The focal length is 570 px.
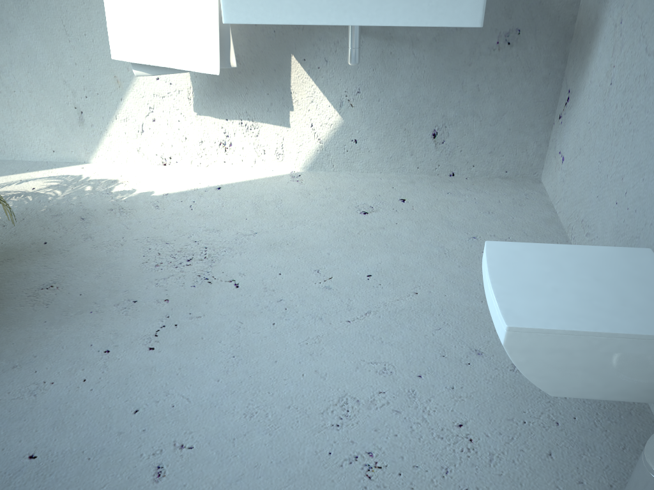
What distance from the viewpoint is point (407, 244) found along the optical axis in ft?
6.44

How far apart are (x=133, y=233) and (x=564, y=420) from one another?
1513 mm

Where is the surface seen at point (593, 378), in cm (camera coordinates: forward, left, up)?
(107, -50, -25)

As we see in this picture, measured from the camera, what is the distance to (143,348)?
1544 mm

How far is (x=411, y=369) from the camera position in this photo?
147 centimetres

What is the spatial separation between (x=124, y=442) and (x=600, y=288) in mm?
1072

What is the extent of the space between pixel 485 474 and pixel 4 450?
42.0 inches

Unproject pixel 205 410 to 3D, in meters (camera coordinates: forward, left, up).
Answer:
(1.36, 0.29, -0.40)

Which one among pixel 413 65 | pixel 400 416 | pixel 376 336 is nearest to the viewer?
pixel 400 416

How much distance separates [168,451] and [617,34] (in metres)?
1.67

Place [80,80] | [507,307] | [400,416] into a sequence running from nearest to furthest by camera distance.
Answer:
[507,307], [400,416], [80,80]

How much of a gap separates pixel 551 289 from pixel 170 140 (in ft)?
5.98

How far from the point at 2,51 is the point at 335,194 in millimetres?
1474

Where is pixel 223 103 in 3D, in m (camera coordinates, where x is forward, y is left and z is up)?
(2.33, 0.42, 0.58)

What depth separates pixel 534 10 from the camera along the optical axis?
2.02 m

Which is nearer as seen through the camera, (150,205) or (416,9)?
(416,9)

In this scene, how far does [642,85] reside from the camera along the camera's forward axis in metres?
1.48

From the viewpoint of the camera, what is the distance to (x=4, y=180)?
2.40m

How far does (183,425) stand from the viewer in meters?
1.33

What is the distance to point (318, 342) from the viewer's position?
5.10ft

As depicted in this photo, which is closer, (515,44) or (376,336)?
(376,336)

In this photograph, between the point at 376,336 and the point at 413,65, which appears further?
the point at 413,65

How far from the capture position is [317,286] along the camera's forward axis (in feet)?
5.80
